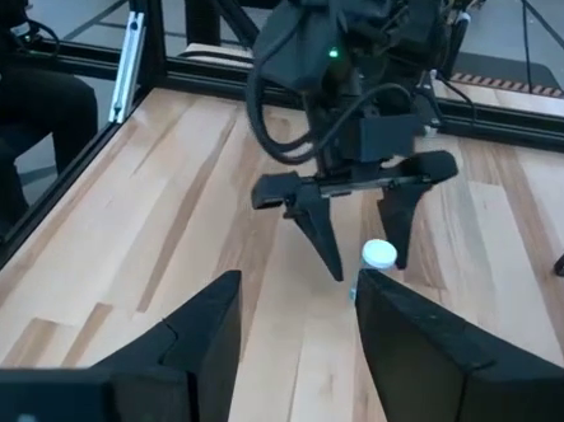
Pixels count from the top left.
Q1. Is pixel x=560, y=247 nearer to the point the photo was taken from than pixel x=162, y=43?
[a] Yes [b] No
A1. a

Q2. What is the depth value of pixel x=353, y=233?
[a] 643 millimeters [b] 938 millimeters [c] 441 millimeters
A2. c

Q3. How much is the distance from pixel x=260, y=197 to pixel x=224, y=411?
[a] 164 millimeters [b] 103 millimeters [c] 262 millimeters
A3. c

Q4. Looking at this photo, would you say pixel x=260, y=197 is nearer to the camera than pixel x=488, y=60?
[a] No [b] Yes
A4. b

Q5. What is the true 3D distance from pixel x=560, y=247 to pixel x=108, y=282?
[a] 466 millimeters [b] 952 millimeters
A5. a

